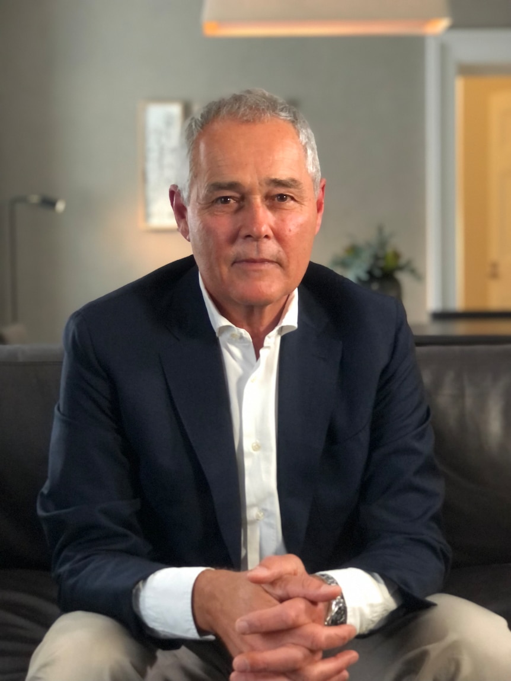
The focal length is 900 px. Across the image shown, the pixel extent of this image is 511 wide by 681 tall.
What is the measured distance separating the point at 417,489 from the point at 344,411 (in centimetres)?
17

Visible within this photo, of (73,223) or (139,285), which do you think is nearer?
(139,285)

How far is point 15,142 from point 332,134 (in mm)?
1714

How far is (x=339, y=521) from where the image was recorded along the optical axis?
1.50 metres

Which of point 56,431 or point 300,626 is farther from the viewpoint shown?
point 56,431

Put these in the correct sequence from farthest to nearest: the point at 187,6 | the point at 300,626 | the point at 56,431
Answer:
the point at 187,6, the point at 56,431, the point at 300,626

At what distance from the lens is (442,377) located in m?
1.79

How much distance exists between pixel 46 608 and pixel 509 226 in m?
5.06

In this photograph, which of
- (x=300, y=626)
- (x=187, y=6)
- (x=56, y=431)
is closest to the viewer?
(x=300, y=626)

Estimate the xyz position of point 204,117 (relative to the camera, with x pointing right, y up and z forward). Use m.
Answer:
(-0.08, 0.37, 1.47)

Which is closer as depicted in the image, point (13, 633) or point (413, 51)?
point (13, 633)

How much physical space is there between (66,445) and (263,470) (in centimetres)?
32

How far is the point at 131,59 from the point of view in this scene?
15.9 feet

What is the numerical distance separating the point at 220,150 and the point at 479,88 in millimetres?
5264

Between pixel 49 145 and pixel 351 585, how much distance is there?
4019 mm

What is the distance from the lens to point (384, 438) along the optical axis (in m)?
1.49

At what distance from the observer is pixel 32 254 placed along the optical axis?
16.1 feet

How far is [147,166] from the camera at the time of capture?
4887mm

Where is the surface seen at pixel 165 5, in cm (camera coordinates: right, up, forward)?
(-48, 180, 481)

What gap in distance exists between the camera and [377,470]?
1488 mm

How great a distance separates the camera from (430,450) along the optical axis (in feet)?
4.92

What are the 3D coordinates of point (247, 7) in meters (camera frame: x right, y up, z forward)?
(-0.02, 1.04, 2.80)

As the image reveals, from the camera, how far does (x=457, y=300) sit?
495 centimetres
